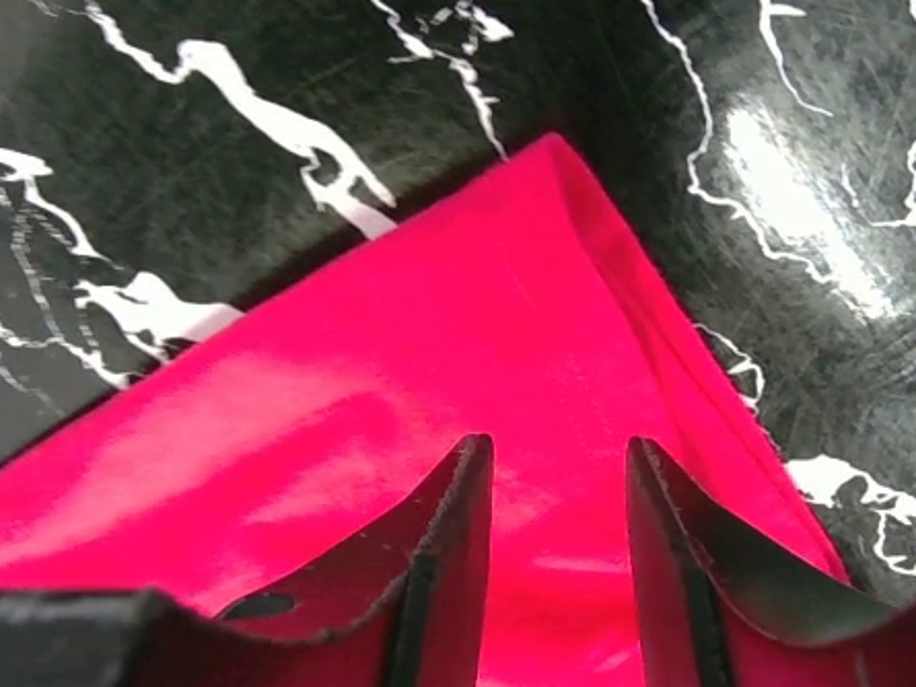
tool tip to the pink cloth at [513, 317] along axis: 3 cm
